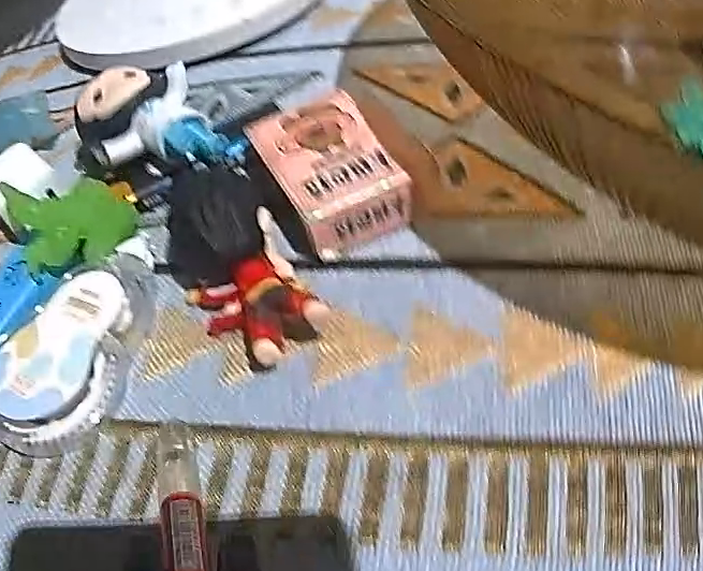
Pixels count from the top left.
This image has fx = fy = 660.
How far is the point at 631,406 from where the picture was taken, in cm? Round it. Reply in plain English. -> Roughly 17 centimetres from the viewpoint.
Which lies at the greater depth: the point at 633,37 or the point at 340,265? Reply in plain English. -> Looks like the point at 633,37.
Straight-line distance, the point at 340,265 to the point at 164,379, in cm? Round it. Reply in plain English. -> Looks like 7 centimetres.
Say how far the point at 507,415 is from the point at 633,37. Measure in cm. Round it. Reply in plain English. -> Around 20 centimetres, point to point.
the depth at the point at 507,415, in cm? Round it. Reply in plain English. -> Its depth is about 17 centimetres.
